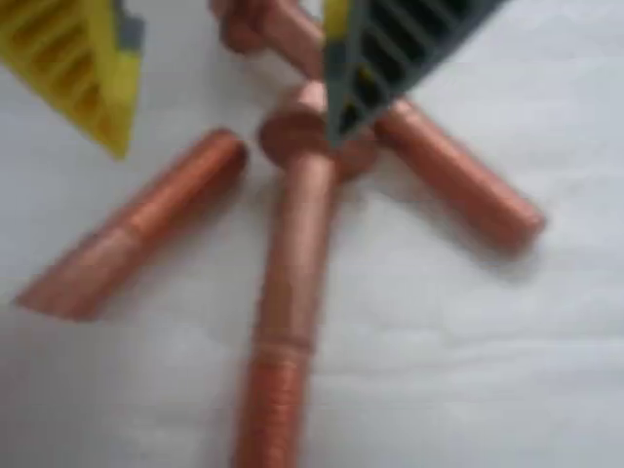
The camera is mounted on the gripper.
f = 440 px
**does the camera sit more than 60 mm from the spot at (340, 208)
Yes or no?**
yes

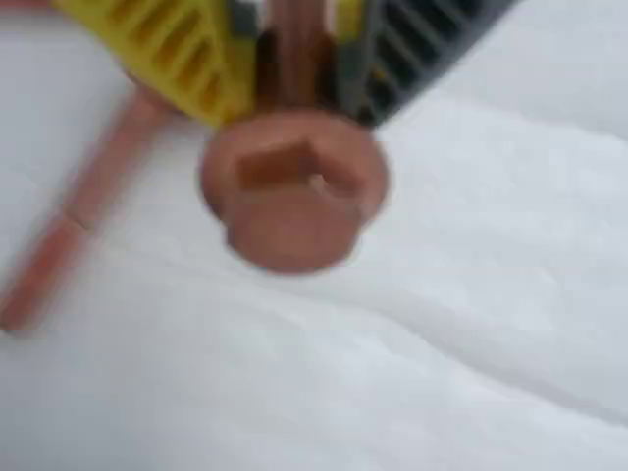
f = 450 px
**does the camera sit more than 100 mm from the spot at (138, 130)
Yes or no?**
yes

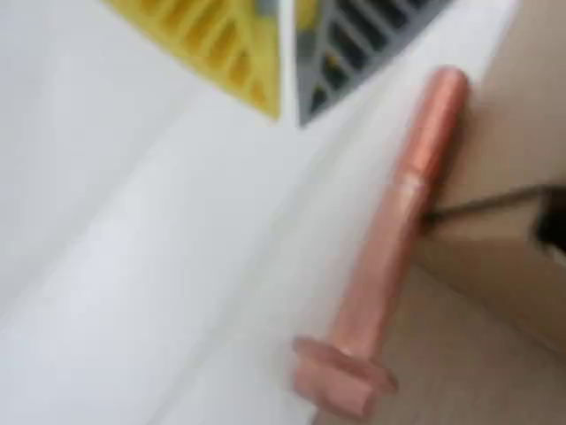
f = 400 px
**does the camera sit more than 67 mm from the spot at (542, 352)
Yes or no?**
yes

